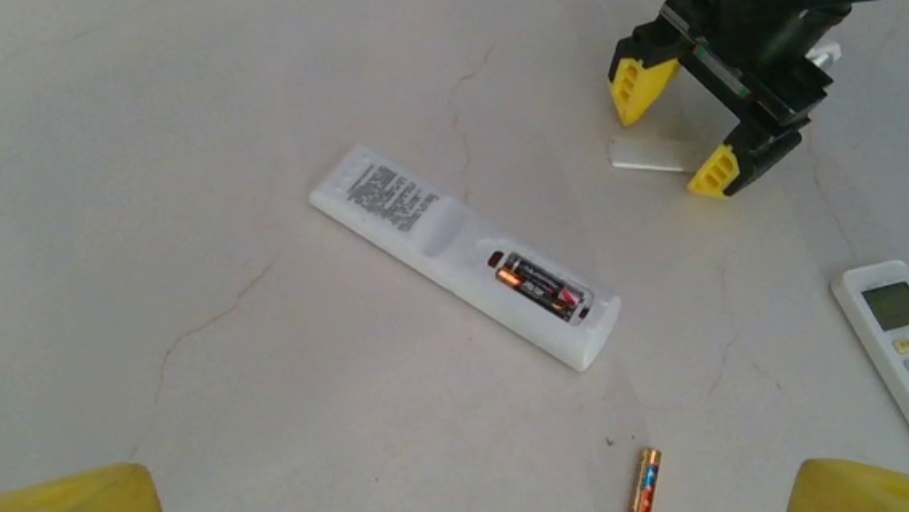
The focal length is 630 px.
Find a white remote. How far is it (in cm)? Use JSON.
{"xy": [563, 312], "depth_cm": 33.8}
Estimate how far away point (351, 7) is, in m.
0.449
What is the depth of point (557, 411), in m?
0.332
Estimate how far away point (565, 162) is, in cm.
41.2
